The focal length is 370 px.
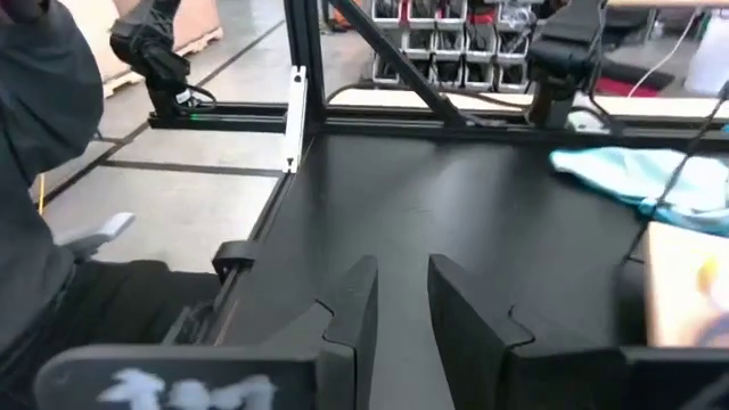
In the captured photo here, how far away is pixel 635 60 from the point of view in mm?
2350

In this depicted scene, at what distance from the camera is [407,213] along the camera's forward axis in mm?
423

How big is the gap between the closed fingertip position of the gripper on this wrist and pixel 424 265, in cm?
25.9

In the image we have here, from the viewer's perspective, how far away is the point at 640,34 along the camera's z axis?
2.464 meters

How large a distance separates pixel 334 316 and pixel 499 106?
611 mm

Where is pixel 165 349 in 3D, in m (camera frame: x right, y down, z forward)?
(-0.019, 0.014, 0.036)

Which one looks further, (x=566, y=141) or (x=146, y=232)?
(x=146, y=232)

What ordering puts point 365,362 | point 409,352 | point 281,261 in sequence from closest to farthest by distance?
1. point 365,362
2. point 409,352
3. point 281,261

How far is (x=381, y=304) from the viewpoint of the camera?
0.328 metres

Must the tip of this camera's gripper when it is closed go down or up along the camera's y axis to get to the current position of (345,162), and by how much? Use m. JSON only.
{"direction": "up", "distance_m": 0.079}

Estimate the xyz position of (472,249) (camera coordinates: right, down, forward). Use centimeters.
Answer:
(10.8, 4.4, 37.6)

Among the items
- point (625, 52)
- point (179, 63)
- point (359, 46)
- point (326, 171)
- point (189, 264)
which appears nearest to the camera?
point (326, 171)

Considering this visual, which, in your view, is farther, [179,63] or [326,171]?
[179,63]

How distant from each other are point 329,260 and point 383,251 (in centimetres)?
5.5

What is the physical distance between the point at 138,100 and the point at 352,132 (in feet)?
8.719

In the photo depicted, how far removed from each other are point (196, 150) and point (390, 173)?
1.874m

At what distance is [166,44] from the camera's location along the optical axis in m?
0.535

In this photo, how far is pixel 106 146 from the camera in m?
2.106

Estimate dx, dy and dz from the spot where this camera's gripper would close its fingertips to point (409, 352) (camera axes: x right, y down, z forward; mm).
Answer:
(24, 97, 183)

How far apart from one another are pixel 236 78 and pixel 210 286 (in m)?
2.666

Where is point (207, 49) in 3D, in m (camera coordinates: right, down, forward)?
(-1.372, -1.361, 3.201)

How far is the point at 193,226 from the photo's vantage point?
1.570 meters

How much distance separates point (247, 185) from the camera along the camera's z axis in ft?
5.895

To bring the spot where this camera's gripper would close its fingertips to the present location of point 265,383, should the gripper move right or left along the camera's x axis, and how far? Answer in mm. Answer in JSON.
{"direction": "left", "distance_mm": 20}

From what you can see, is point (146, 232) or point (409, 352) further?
point (146, 232)

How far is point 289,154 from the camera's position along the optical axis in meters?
0.503

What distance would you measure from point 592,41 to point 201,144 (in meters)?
2.070
